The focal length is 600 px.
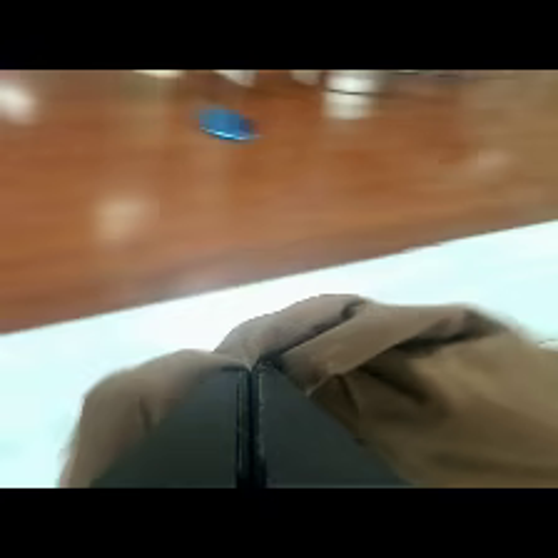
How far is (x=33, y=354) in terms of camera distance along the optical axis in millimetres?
762

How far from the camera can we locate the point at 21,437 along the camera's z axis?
698 millimetres

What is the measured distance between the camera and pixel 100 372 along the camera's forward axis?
2.510ft

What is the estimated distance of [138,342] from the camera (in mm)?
809

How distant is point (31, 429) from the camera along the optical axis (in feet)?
2.32
